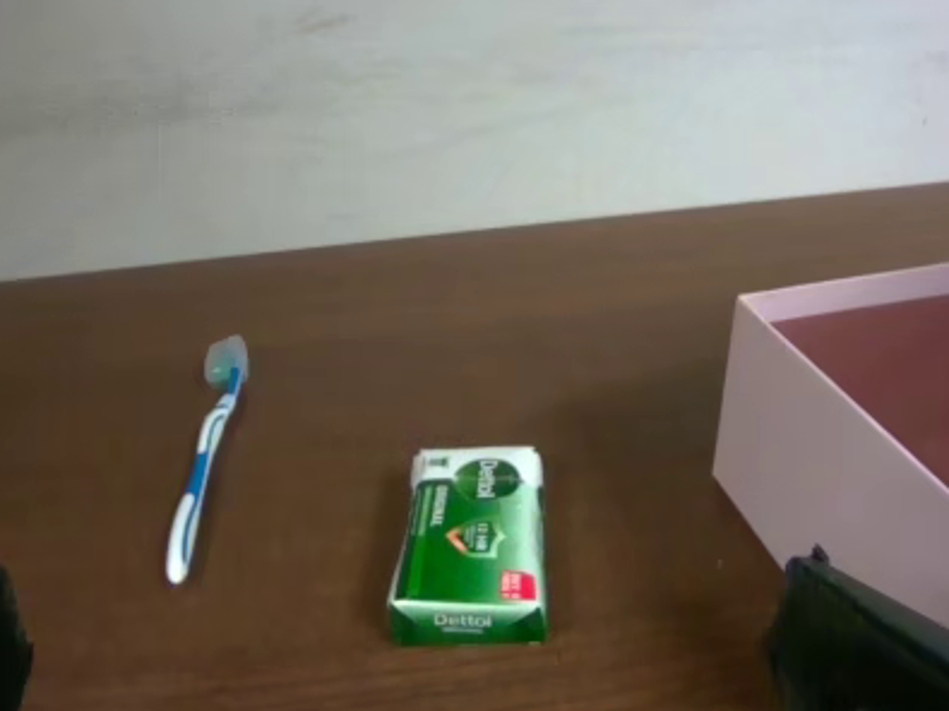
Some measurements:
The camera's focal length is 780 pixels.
Prompt: fingertips to the green packet under 30 cm? Format: JSON
Response: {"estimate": true}

Prompt: Give me the side offset to the toothbrush, measured from the fingertips. In cm, please. Format: JSON Count left as positive.
Response: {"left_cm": 10.5}

